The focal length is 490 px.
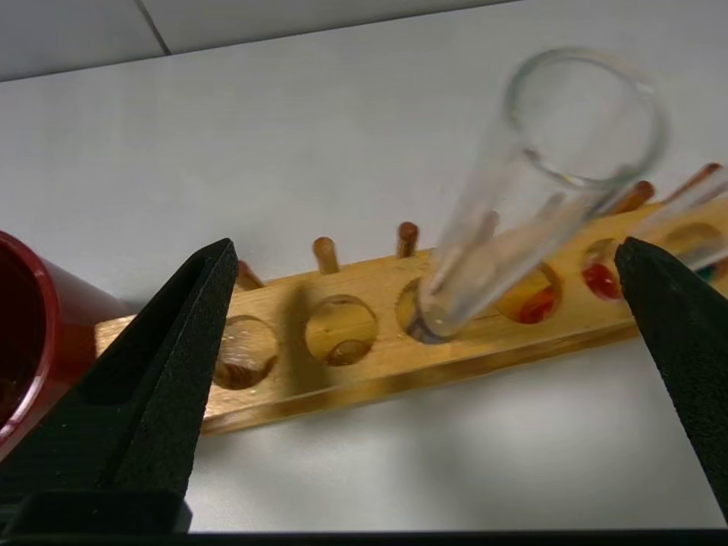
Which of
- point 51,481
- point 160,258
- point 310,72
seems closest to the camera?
point 51,481

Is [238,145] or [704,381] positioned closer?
[704,381]

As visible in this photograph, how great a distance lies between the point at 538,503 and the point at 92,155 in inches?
11.20

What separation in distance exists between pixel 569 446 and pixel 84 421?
7.92 inches

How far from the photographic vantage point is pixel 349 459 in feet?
0.709

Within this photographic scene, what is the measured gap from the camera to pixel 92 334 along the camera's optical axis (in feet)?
0.554

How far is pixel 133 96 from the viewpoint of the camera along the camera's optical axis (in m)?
0.285

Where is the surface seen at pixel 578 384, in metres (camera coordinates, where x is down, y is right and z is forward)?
(0.052, 0.100, 0.222)

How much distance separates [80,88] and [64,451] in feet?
0.932

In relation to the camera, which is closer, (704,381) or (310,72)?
(704,381)

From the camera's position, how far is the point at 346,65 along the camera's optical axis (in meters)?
0.286

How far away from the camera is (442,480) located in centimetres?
21.1

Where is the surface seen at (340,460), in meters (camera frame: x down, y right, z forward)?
(0.083, -0.010, 0.216)

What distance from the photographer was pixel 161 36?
0.283 metres

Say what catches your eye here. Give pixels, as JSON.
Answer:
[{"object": "empty-looking racked tube", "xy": [516, 204]}]

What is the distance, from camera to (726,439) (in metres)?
0.078

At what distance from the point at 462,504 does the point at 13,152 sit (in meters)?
0.295

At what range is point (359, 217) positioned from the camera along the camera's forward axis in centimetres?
25.4
